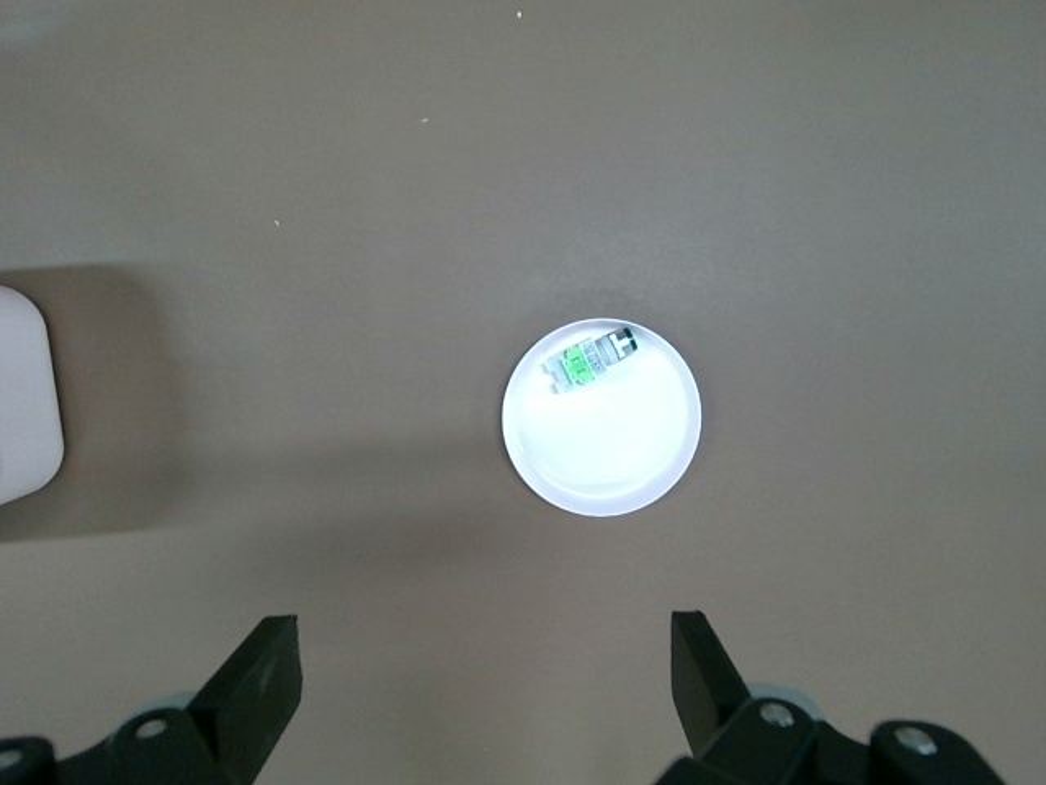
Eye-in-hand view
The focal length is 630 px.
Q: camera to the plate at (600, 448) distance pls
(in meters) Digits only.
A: 0.602
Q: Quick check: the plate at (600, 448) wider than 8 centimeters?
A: yes
